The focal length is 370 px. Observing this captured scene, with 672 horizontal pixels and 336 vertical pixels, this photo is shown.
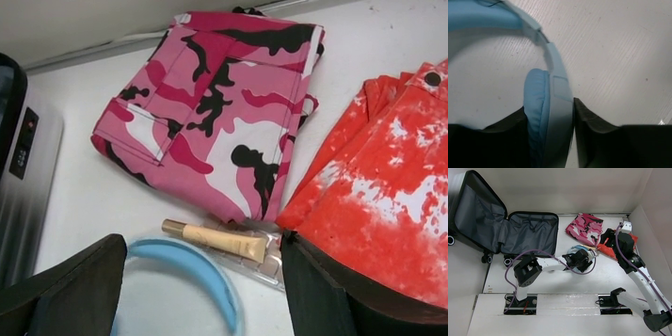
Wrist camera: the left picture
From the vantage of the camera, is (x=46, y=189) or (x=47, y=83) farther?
(x=47, y=83)

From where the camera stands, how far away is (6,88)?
0.533 metres

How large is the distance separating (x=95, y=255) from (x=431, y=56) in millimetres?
521

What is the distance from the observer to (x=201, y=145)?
478 millimetres

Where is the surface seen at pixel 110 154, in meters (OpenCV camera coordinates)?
(-0.155, -0.018, 0.506)

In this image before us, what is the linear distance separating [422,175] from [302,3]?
34.9cm

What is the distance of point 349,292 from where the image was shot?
84mm

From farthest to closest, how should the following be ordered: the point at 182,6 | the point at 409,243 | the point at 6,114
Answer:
the point at 182,6 > the point at 6,114 > the point at 409,243

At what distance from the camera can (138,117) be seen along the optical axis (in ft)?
1.669

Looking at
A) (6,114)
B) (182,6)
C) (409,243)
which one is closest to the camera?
(409,243)

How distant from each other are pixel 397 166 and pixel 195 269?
0.812 ft

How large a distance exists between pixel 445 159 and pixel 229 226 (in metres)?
0.244

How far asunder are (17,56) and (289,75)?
1.673 ft

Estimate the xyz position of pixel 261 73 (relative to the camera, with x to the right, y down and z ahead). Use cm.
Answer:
(4.8, -12.1, 49.3)

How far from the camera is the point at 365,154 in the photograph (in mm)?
416

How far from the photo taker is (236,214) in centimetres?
41.4

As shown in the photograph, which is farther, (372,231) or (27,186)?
(27,186)

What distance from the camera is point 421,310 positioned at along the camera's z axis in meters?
0.069

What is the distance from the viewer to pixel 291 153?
1.471 feet

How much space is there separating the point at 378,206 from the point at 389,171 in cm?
4.3

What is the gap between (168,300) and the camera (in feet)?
1.399

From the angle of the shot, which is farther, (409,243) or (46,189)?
(46,189)

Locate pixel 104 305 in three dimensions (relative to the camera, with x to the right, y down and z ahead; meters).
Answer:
(-0.039, 0.045, 0.118)
